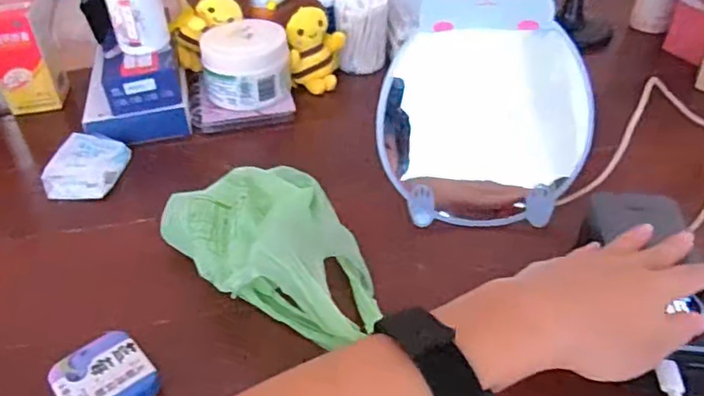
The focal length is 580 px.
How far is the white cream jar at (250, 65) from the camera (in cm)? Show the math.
Edges: (245, 18), (244, 112)
Actual size ≈ 9.7 cm
Apparent size = √((245 − 244)² + (112 − 18)²) = 94 px
Distance = focal length × actual size ÷ apparent size = 580 × 9.7 ÷ 94 = 59.9 cm
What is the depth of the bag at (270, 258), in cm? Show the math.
Edges: (213, 183), (370, 333)
Actual size ≈ 15.5 cm
Apparent size = √((370 − 213)² + (333 − 183)²) = 217 px
Distance = focal length × actual size ÷ apparent size = 580 × 15.5 ÷ 217 = 41.4 cm
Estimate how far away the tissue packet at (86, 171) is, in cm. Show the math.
Edges: (45, 166), (126, 166)
Actual size ≈ 7.7 cm
Apparent size = 126 − 45 = 81 px
Distance = focal length × actual size ÷ apparent size = 580 × 7.7 ÷ 81 = 55.1 cm
